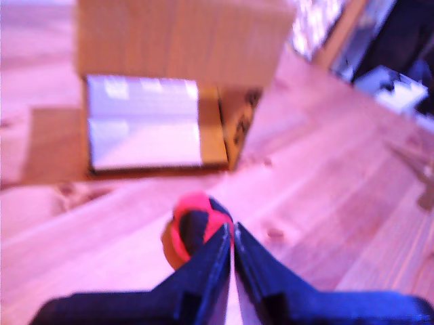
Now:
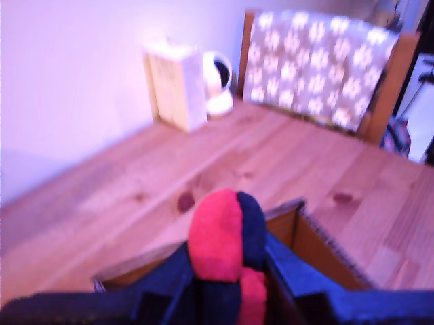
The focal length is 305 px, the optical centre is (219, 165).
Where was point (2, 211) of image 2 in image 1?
out of view
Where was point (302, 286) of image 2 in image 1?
on the gripper
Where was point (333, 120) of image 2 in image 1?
[294, 45]
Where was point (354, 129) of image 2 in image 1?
[308, 56]
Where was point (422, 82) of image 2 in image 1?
[380, 88]
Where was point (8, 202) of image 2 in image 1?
out of view
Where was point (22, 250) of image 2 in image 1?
out of view
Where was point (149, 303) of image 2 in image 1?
on the gripper
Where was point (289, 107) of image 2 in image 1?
hidden
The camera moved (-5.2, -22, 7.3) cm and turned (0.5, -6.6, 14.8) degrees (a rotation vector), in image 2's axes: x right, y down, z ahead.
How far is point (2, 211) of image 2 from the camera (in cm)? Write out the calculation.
Match in image 1: out of view, so can't triangulate
Depth by eye: about 45.5 cm
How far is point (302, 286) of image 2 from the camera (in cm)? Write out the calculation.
Match in image 1: it moves with the camera, so can't triangulate
Depth by eye: about 7.8 cm
